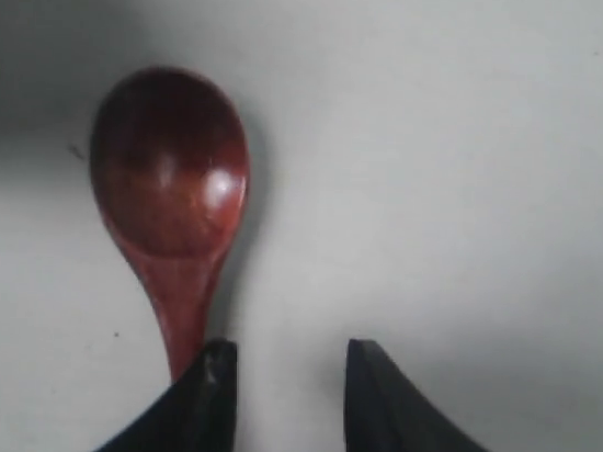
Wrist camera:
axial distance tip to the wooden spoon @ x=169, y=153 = 3.6 cm
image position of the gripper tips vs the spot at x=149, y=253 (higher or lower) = Lower
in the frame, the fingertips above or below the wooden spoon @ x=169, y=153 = Below
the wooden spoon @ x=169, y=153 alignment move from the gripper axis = Left by 3.2 cm / up by 4.3 cm
